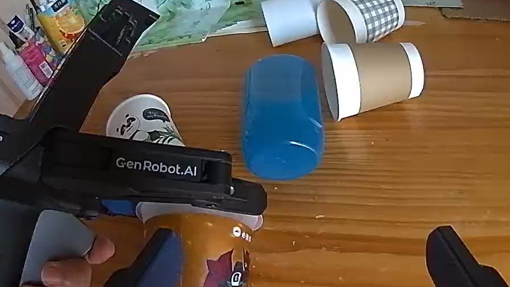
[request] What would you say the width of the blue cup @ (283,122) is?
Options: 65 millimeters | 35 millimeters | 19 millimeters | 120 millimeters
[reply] 65 millimeters
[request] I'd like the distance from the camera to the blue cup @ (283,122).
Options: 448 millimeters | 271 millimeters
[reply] 271 millimeters
